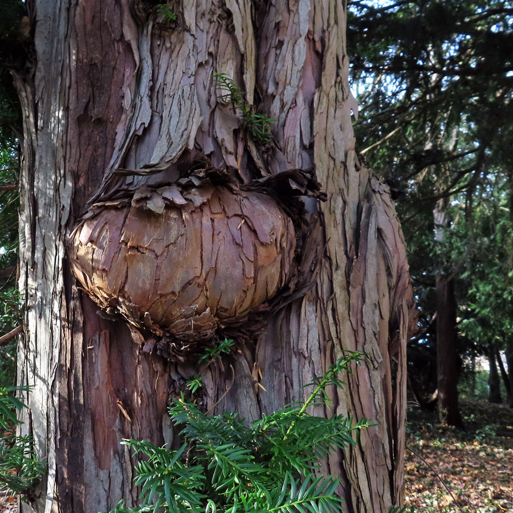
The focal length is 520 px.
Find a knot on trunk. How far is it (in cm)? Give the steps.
Location: (186, 257)
Endpoints: (74, 272), (296, 245)
Size in pixels = √((296 − 74)² + (272 − 245)²) = 224 px
True size ≈ 31.0 cm
Depth = focal length × true size / size in pixels = 520 × 31.0 / 224 = 72.0 cm
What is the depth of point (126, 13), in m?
0.852
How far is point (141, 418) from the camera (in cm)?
74.5
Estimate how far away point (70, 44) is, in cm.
85.2
